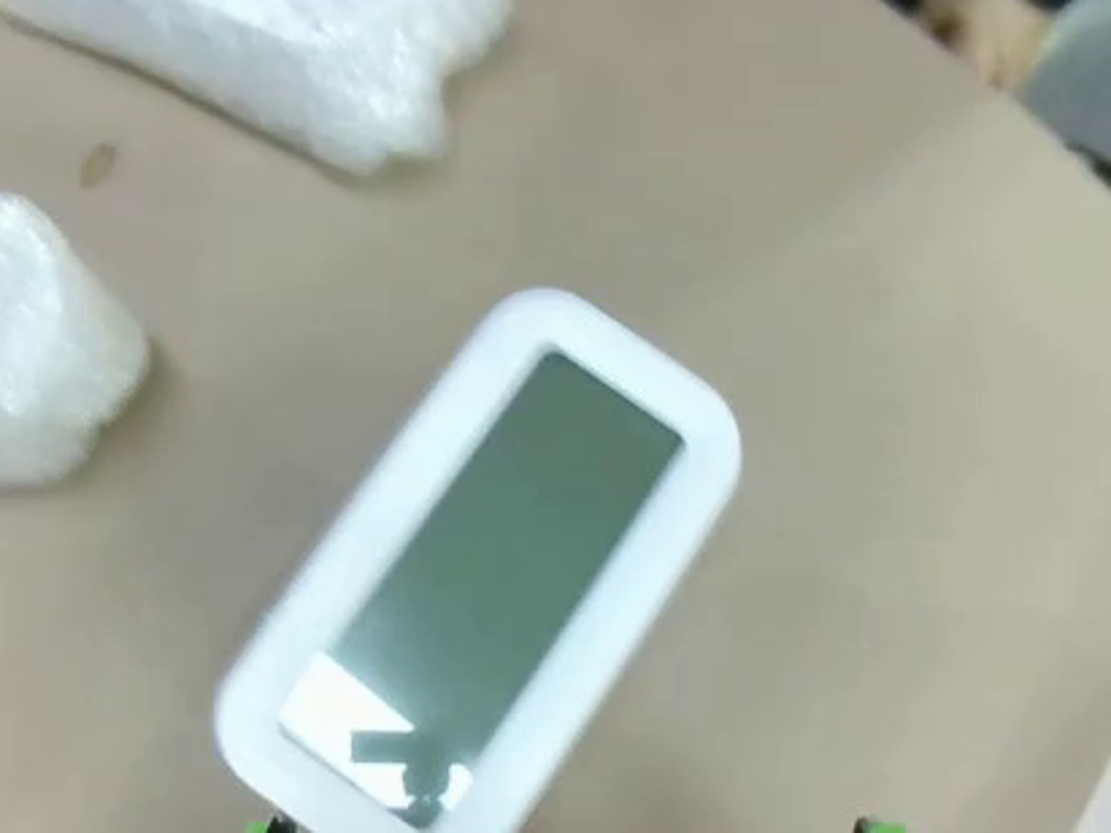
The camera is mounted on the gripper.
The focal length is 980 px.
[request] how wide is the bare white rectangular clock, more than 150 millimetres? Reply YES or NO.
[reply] NO.
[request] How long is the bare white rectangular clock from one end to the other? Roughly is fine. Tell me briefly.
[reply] The longest measurement of the bare white rectangular clock is around 134 millimetres.
